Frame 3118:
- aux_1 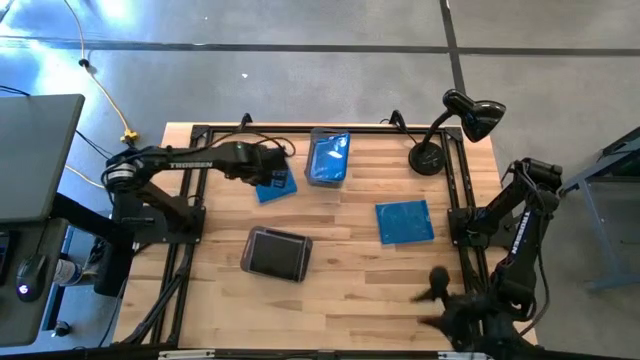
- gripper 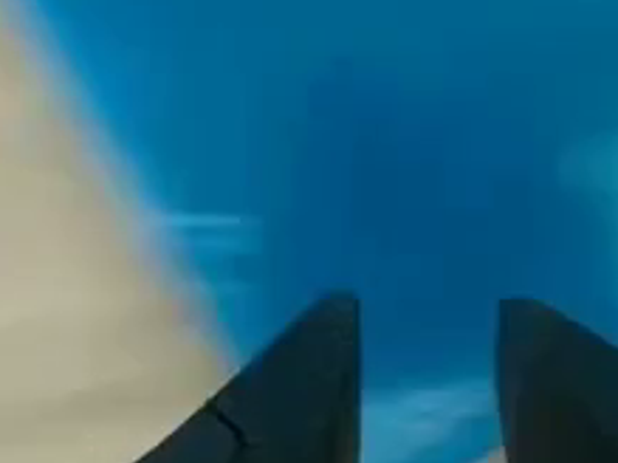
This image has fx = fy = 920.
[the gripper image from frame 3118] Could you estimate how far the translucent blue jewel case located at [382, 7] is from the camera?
The translucent blue jewel case located at [382, 7] sits about 19.2 cm away.
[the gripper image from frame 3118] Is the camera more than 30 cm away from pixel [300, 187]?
no
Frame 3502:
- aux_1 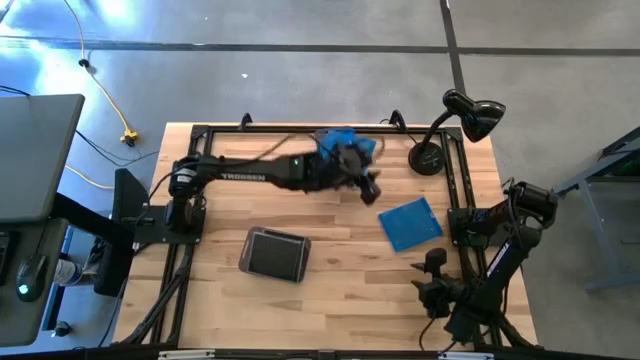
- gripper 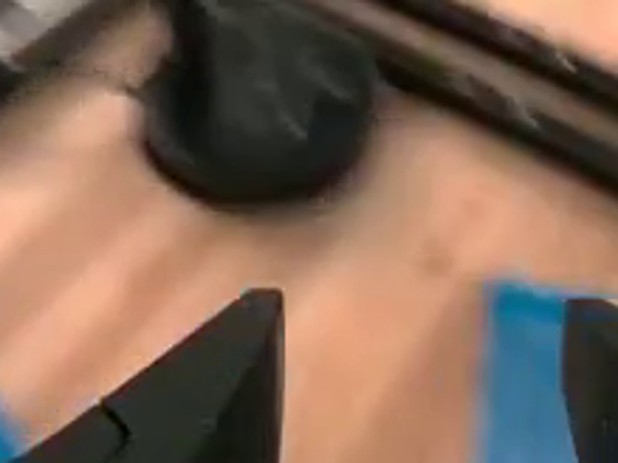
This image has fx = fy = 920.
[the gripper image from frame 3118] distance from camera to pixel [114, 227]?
20.2 cm from the camera.
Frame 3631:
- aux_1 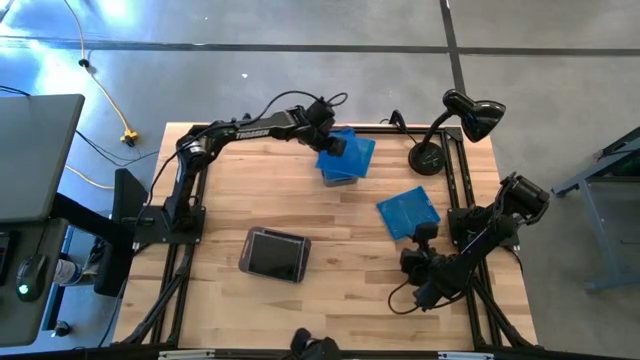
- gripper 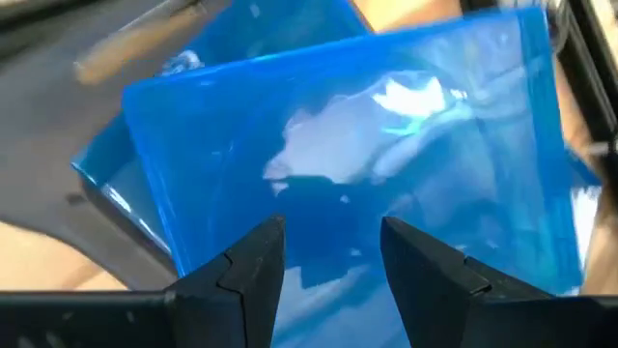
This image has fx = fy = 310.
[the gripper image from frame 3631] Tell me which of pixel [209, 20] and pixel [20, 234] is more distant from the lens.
Pixel [209, 20] is farther.
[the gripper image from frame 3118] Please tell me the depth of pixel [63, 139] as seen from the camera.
20.0 cm or so.
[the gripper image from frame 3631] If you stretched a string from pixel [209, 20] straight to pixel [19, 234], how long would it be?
approx 13.9 cm
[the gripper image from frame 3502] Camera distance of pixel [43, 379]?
The depth is 38.8 cm.
